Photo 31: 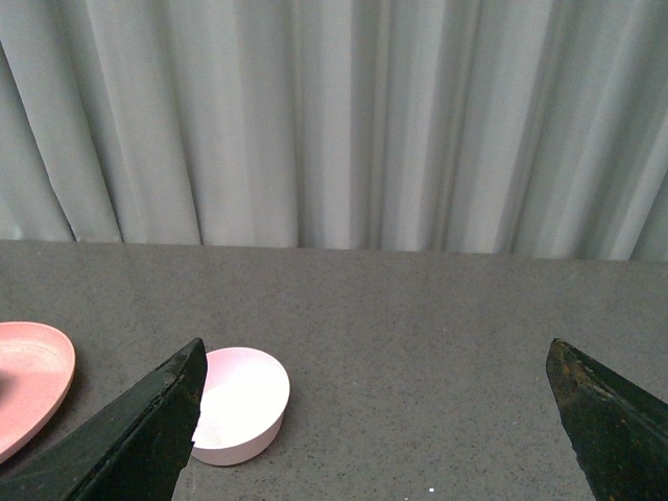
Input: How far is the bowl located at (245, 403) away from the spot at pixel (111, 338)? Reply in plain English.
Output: I'd say 0.222 metres.
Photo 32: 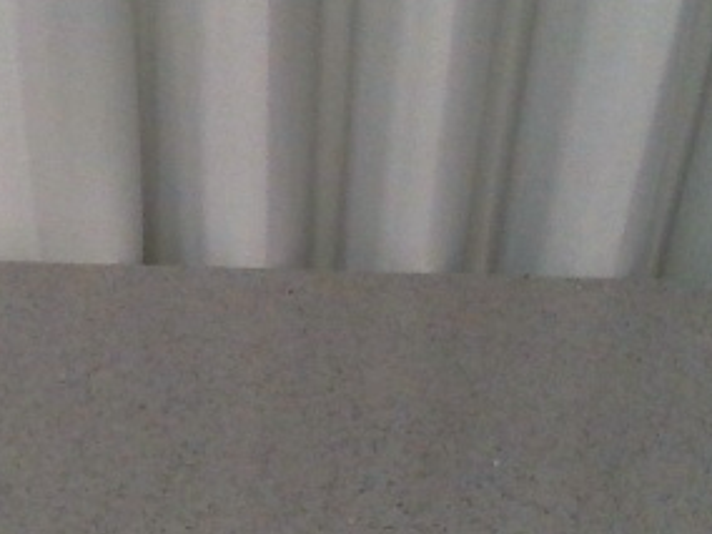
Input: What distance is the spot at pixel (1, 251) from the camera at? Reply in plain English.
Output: 0.722 metres, roughly.
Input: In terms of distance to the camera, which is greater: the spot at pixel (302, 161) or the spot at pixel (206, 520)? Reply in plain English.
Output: That's the spot at pixel (302, 161).
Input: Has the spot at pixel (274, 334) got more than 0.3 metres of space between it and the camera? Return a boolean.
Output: True
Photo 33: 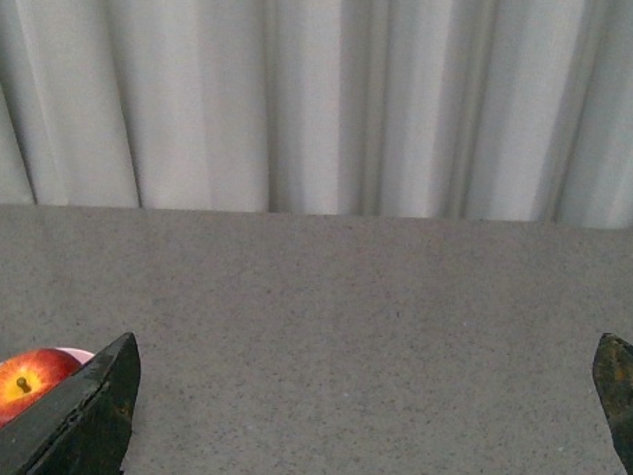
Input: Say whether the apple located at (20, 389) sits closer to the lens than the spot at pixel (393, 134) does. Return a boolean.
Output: True
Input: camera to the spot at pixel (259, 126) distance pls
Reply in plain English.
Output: Somewhere near 0.690 metres.
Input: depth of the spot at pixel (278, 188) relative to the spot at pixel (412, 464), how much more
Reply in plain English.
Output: The spot at pixel (278, 188) is farther by 0.341 metres.
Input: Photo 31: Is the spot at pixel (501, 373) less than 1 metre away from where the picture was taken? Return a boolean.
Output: True
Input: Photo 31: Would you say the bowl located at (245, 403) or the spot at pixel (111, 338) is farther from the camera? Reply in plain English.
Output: My answer is the spot at pixel (111, 338).
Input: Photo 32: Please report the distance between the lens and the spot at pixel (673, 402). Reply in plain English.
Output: It's 0.628 metres away.
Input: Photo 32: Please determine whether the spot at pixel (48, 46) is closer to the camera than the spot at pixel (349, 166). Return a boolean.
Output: True
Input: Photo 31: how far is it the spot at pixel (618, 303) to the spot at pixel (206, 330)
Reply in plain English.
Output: roughly 0.595 metres
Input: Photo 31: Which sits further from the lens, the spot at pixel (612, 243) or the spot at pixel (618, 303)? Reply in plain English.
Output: My answer is the spot at pixel (612, 243).
